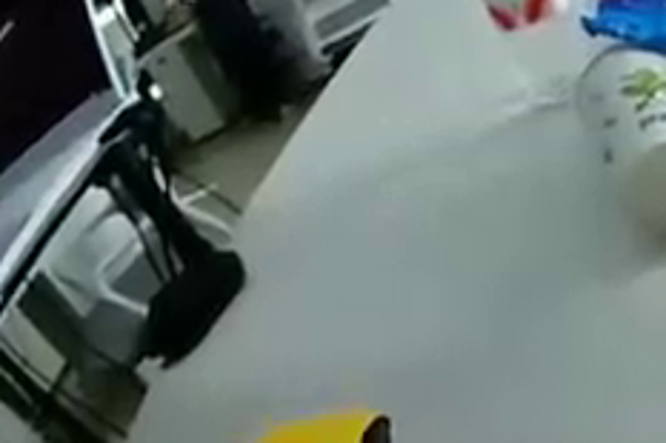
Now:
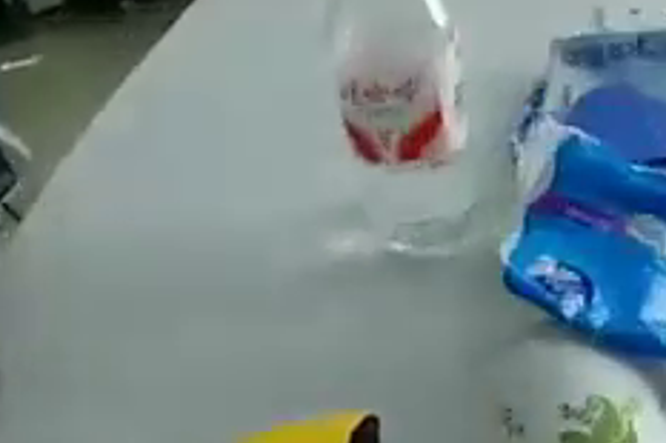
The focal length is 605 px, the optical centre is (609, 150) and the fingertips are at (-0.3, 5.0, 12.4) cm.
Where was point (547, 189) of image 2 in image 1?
out of view
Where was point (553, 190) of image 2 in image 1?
out of view
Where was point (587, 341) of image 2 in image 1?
[636, 47]
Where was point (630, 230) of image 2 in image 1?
out of view
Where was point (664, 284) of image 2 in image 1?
out of view
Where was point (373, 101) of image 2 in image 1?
out of view
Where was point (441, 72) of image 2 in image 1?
out of view
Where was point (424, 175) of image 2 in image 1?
[545, 34]
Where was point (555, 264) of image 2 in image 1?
[613, 21]
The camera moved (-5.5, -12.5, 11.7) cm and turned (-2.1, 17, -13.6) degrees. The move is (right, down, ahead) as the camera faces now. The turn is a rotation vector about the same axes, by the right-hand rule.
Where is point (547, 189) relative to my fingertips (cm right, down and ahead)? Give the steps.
Same point in image 1: out of view, so can't triangulate
Depth by eye ≈ 20.4 cm
Right of the camera = (x - centre x) · depth / focal length = (547 - 609) · 20.4 / 605 = -2.1 cm
Down from the camera = (y - centre y) · depth / focal length = (189 - 150) · 20.4 / 605 = 1.3 cm
From the fingertips = (right, down, depth) - fingertips = (-2.1, 1.3, 20.4) - (-0.3, 5.0, 12.4) = (-1.8, -3.7, 8.0) cm
Would closing now pinch that exact spot? no
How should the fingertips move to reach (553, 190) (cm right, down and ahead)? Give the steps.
Same point in image 1: out of view, so can't triangulate
Depth by eye ≈ 20.4 cm
Right of the camera = (x - centre x) · depth / focal length = (553 - 609) · 20.4 / 605 = -1.9 cm
Down from the camera = (y - centre y) · depth / focal length = (190 - 150) · 20.4 / 605 = 1.3 cm
From the fingertips = (right, down, depth) - fingertips = (-1.9, 1.3, 20.4) - (-0.3, 5.0, 12.4) = (-1.6, -3.7, 8.0) cm
Would closing now pinch that exact spot? no
